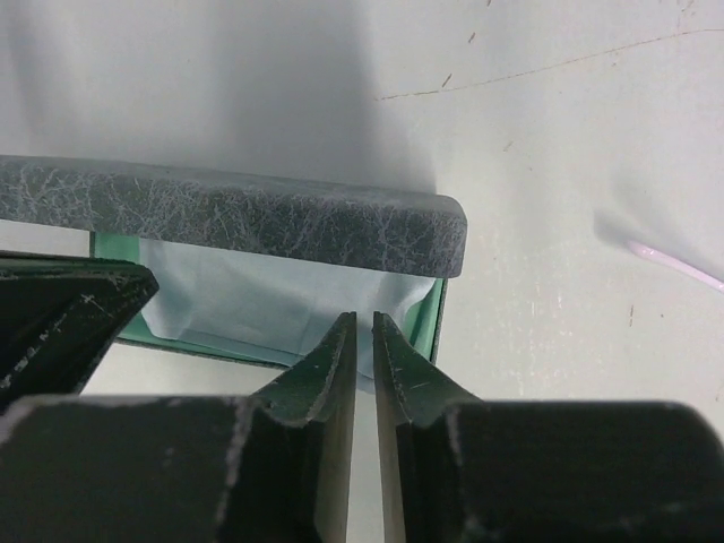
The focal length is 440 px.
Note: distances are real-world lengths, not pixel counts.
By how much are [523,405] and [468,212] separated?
16.4cm

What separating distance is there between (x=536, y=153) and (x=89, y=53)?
0.21 m

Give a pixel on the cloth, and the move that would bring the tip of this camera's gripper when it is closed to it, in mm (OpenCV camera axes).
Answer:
(261, 299), offset (-48, -5, 58)

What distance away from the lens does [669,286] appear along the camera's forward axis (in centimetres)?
18.4

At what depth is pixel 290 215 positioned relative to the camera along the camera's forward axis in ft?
0.38

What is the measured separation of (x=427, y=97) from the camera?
187 millimetres

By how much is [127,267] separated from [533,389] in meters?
0.18

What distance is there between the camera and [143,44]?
200 millimetres

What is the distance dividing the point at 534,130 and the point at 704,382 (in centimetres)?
13.0

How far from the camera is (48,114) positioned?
0.695ft

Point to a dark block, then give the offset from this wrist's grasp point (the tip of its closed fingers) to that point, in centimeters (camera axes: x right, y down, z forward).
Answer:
[57, 318], offset (-10.3, -0.2, -0.2)

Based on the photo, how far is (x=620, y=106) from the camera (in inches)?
6.98

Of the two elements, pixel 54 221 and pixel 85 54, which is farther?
pixel 85 54

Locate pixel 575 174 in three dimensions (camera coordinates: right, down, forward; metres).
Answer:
(0.087, -0.042, 0.183)

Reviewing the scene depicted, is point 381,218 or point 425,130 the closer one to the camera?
point 381,218

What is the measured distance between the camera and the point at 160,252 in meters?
0.21

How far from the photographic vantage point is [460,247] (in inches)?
4.55

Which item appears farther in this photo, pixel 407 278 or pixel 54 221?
pixel 407 278

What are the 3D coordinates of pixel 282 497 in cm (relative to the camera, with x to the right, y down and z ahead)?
(-1.0, 2.7, 5.4)
